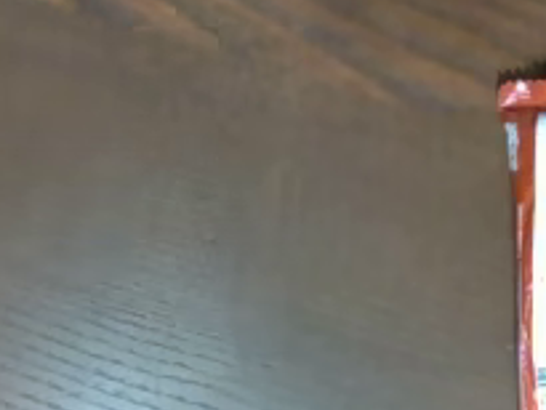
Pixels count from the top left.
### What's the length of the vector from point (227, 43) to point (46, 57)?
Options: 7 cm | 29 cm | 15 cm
7 cm

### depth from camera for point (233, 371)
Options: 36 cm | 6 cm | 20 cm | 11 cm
36 cm

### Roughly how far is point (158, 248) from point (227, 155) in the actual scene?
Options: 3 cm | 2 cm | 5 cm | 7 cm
5 cm

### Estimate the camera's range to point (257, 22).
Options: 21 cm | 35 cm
35 cm

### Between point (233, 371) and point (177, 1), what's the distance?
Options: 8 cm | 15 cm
15 cm

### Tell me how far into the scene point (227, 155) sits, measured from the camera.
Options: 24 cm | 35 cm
35 cm

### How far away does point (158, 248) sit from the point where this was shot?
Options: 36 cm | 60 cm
36 cm

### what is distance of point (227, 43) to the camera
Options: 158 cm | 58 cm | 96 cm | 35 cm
35 cm

